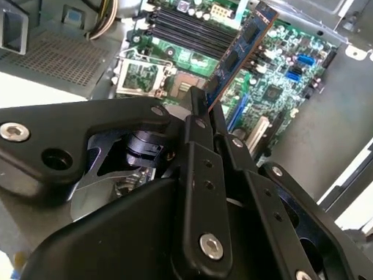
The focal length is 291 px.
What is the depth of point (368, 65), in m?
0.31
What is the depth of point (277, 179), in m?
0.11
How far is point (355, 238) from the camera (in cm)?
56.8
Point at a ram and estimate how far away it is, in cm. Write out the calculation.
Position in the image: (245, 43)
Edge pixels: (206, 100), (269, 7)
Size in the image = √((269 − 206)² + (100 − 7)²) = 112 px
Real size ≈ 5.1 cm
Distance = focal length × real size ÷ size in the image = 291 × 5.1 ÷ 112 = 13.3 cm
